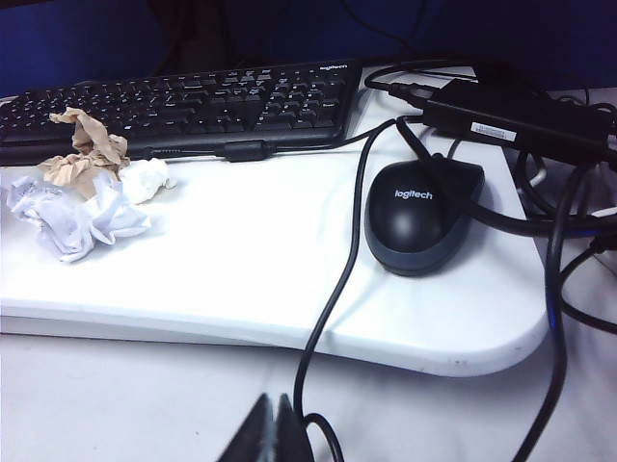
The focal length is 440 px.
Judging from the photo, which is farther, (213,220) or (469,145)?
(469,145)

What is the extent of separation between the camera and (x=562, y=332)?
14.4 cm

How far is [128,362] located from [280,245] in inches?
4.84

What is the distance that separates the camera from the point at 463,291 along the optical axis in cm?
21.9

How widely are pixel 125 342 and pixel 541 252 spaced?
0.954ft

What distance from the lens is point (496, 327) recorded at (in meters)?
0.198

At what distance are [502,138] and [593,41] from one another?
0.313 m

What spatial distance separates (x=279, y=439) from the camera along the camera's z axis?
3.13 inches

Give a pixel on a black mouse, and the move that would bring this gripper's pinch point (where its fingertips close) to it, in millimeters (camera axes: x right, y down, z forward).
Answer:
(424,212), offset (66, -46, 129)

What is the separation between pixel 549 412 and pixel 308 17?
1.662 feet

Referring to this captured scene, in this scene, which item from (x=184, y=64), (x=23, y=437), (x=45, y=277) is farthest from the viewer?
(x=184, y=64)

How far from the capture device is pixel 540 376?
23.9cm

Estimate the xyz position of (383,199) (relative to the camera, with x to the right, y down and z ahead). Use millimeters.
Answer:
(38, -16, 240)

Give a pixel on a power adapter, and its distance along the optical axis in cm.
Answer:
(521, 115), 33.1 cm

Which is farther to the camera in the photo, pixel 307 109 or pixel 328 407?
pixel 307 109

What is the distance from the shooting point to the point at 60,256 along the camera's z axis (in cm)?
28.7

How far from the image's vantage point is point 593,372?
23.9 cm

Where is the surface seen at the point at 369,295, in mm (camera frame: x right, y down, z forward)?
(29, 34, 225)

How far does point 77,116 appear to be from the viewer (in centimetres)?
31.3
